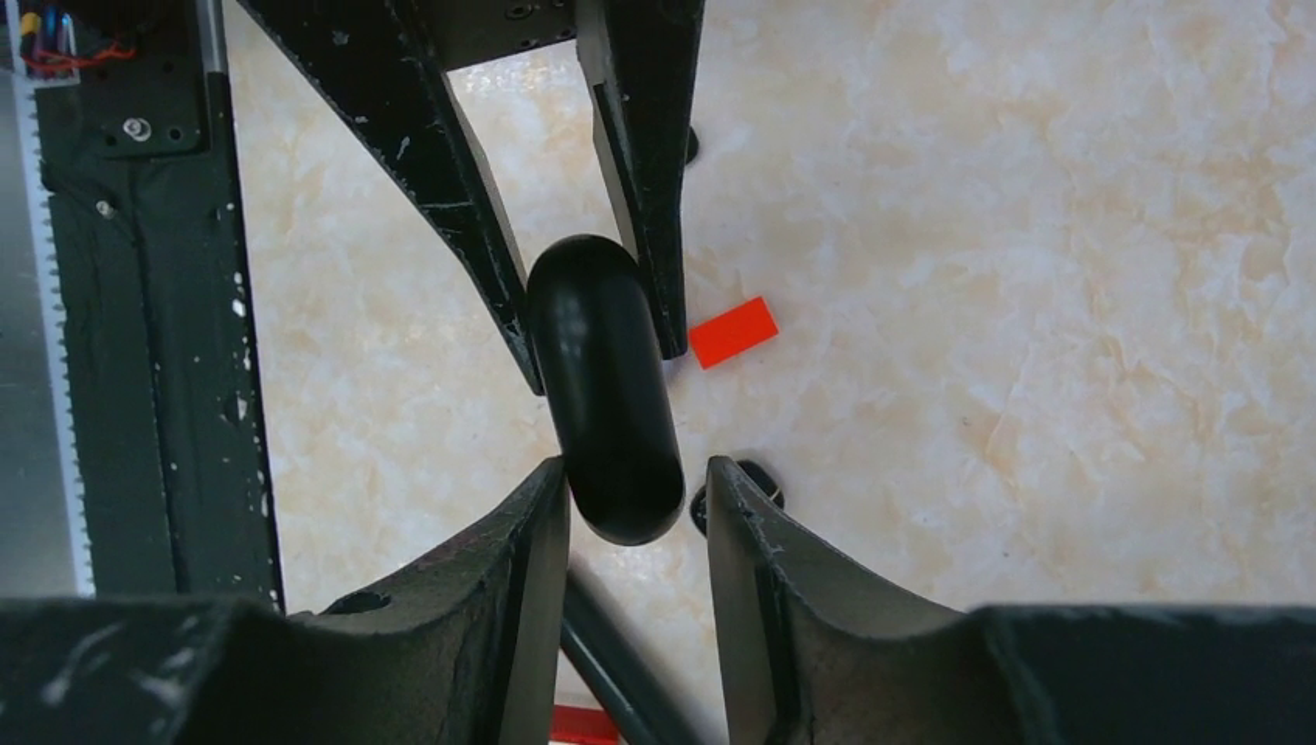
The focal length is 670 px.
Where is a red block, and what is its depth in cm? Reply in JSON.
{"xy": [742, 326], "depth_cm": 39.9}
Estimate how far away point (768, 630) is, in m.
0.074
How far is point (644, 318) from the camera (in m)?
0.134
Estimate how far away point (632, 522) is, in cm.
13.9
